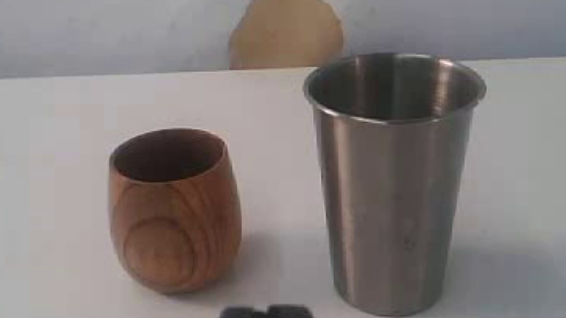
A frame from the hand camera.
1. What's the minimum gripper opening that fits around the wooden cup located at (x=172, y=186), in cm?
6.7 centimeters.
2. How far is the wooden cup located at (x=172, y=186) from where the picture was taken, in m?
0.378 meters.
